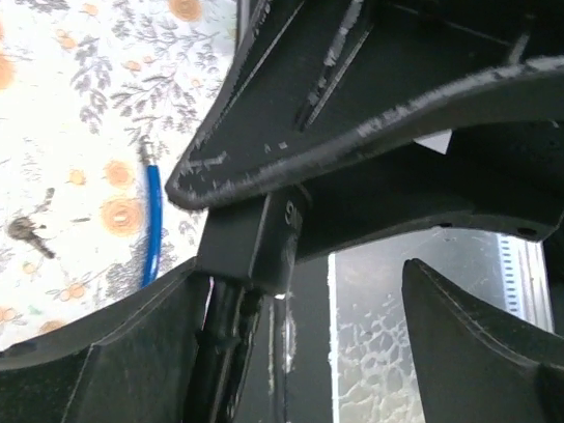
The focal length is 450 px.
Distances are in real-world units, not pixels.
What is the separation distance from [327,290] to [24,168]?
1.088 ft

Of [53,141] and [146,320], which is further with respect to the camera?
[53,141]

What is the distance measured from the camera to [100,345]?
7.9 cm

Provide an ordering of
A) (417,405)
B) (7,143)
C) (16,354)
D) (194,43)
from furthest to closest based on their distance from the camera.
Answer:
(417,405) → (194,43) → (7,143) → (16,354)

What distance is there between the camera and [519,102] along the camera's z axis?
9.7 centimetres

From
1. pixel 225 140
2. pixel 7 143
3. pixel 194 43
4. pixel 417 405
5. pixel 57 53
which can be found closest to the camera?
pixel 225 140

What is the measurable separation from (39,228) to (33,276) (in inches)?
1.62

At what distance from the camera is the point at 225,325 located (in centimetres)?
12.0

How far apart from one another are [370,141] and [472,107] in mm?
24

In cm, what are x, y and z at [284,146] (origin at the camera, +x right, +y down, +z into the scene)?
(0.1, -1.6, 11.2)

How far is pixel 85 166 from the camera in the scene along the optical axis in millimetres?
429

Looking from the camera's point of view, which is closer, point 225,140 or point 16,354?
point 16,354

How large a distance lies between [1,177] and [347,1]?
0.377 metres

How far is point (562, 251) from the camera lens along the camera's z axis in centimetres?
87.0

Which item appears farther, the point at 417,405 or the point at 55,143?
the point at 417,405

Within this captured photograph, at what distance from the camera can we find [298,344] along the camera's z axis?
1.612 ft

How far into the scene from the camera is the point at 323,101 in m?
0.113

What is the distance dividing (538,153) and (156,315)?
0.129 metres

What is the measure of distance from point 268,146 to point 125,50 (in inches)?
16.68

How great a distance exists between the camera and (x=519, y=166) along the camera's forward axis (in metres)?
0.155

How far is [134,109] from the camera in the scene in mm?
464

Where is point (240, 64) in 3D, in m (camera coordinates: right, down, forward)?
(-0.011, -0.038, 0.117)

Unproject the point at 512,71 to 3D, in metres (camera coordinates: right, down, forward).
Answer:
(0.049, -0.030, 0.091)
